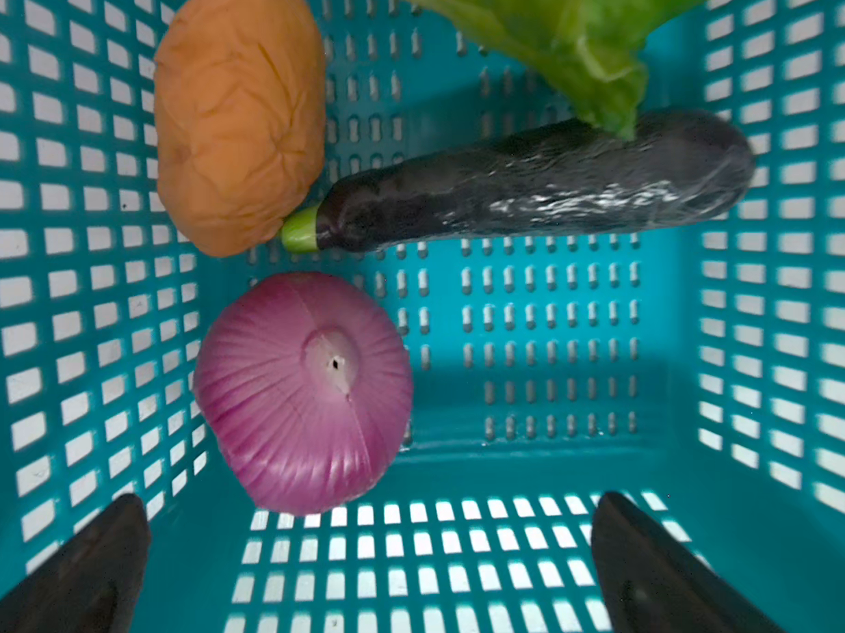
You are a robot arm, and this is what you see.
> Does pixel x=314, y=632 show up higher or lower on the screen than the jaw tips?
In the photo, pixel x=314, y=632 appears lower than the jaw tips.
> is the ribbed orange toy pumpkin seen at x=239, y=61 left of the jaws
Yes
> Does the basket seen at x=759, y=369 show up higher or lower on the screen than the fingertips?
The basket seen at x=759, y=369 is higher in the photo.
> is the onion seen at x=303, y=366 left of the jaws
Yes
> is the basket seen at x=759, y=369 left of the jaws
No
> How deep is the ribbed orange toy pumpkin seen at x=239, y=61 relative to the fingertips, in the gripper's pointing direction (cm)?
Looks like 7.8 centimetres.
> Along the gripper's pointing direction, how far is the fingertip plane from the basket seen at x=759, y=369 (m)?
Estimated 0.067 metres.
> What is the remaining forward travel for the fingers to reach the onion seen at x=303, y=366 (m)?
About 0.048 metres, forward only.
